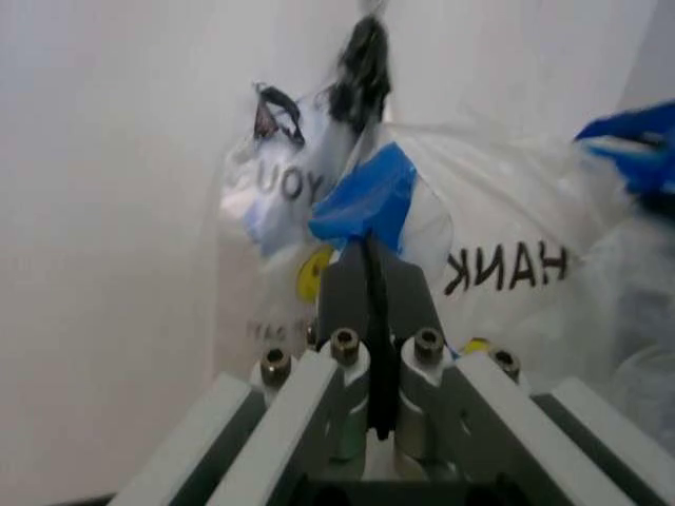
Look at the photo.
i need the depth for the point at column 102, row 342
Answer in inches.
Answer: 17.7 inches
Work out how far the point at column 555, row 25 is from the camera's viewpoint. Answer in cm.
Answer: 52.5 centimeters
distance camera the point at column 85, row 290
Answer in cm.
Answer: 42.3 centimeters
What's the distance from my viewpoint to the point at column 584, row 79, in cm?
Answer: 57.7 centimeters
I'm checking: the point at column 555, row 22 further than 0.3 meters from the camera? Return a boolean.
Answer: true
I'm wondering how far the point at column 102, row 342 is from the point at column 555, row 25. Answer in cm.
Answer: 74.4 centimeters
